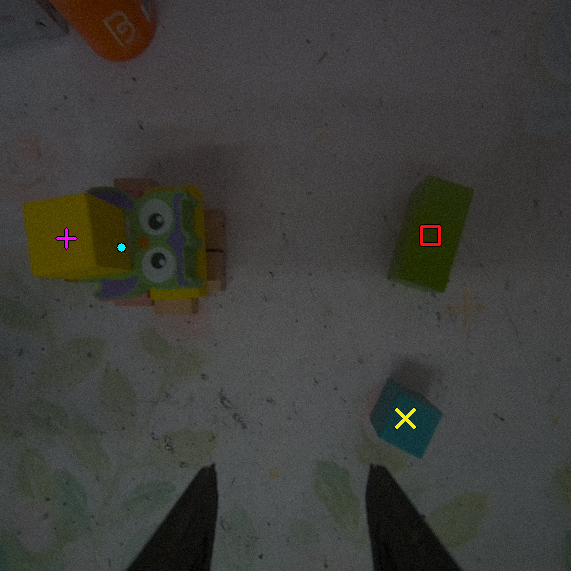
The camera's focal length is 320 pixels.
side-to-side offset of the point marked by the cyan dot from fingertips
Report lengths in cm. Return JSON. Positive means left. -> {"left_cm": 8.1}
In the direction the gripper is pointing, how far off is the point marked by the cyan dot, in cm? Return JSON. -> {"answer_cm": 9.0}
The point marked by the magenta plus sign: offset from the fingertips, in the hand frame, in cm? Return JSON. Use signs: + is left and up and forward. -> {"left_cm": 9.4, "up_cm": 4.9, "forward_cm": 7.2}
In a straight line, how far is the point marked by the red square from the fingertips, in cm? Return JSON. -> {"answer_cm": 15.5}
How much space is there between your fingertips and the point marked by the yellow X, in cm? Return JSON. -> {"answer_cm": 12.6}
